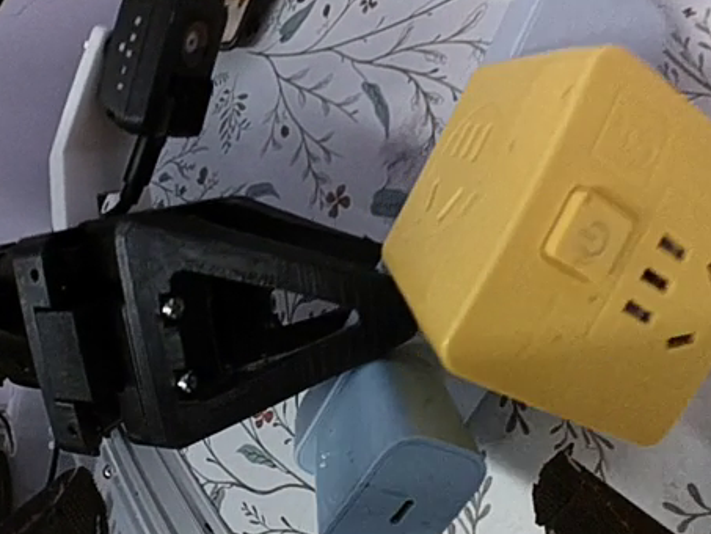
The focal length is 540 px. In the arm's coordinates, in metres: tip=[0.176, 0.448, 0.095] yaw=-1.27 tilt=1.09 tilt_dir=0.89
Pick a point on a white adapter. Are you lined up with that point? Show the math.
White adapter: at (573, 2)
Going straight down, the gripper lands at: (381, 492)
Gap right in the picture ≈ 0.059 m
Gap up in the picture ≈ 0.113 m
Picture right, in the arm's axes = (cos(yaw), sin(yaw)) = (cos(-1.27), sin(-1.27)) = (0.296, -0.955)
Picture up, in the arm's axes = (-sin(yaw), cos(yaw)) = (0.955, 0.296)
Move = gap right × picture right + gap up × picture up = 0.059 × (0.296, -0.955) + 0.113 × (0.955, 0.296) = (0.125, -0.023) m
Target = tip + move = (0.176, 0.448) + (0.125, -0.023) = (0.301, 0.425) m
Distance to move = √(0.125² + (-0.023)²) = 0.127 m
Lined up (within 0.02 m)? 0.127 ≥ 0.02, so no
